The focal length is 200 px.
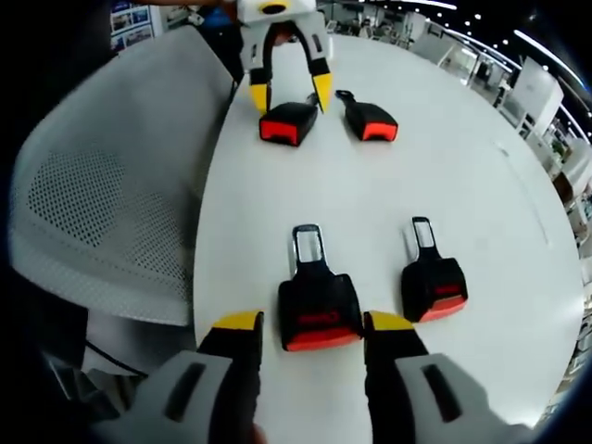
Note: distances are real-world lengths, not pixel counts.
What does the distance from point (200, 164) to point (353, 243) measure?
21.5cm

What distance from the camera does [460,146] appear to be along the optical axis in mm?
229

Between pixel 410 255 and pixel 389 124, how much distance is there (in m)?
0.149

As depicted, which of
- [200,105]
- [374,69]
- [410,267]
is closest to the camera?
[410,267]

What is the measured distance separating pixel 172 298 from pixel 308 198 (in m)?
0.147

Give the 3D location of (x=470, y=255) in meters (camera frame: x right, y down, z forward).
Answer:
(0.178, 0.033, 0.140)

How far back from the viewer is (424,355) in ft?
0.171

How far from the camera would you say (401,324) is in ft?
0.268

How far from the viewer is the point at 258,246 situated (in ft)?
0.499

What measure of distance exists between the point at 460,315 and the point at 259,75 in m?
0.330

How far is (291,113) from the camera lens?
19.8 centimetres

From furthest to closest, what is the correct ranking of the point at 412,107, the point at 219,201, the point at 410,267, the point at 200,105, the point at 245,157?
the point at 412,107, the point at 200,105, the point at 245,157, the point at 219,201, the point at 410,267

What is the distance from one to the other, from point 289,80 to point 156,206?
1.119 ft

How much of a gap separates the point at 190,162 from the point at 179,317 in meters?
0.183

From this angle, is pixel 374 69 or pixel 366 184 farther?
pixel 374 69

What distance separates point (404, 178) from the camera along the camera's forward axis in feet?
0.610

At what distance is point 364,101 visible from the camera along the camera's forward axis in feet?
0.898

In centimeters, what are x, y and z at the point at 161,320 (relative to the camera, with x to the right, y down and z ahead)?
(-10.4, 7.4, 11.0)

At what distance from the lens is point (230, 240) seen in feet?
0.510

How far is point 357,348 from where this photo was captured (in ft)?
0.366

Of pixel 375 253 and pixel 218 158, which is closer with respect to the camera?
pixel 375 253

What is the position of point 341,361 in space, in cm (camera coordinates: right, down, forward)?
(3.0, 9.6, 10.8)

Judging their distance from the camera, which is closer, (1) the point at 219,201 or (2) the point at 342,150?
(1) the point at 219,201
